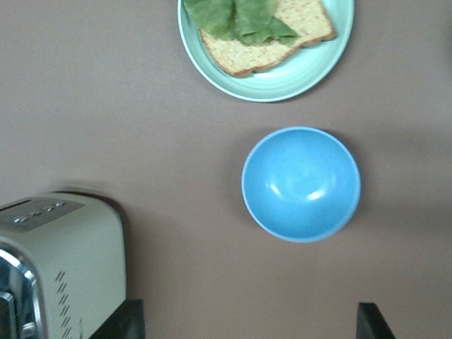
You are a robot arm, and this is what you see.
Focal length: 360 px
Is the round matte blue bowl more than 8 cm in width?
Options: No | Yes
Yes
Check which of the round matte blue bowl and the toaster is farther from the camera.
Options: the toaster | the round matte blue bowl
the round matte blue bowl
